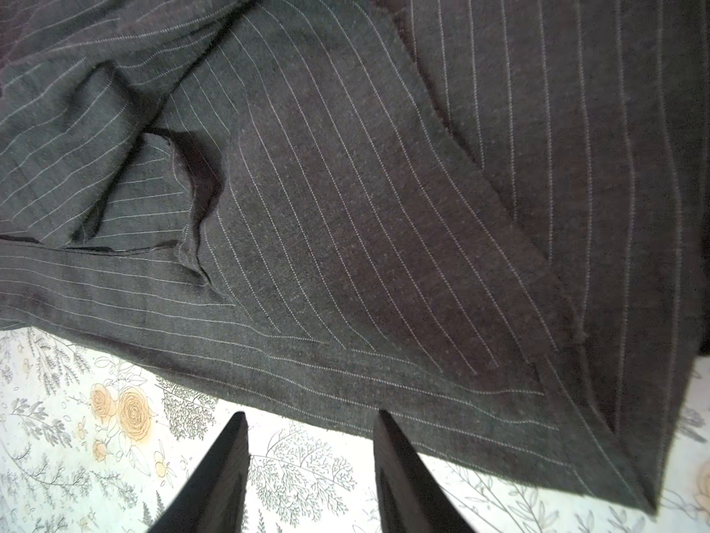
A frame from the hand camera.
Question: Report the depth value at the hem near <305, 391>. [m]
Answer: 0.17 metres.

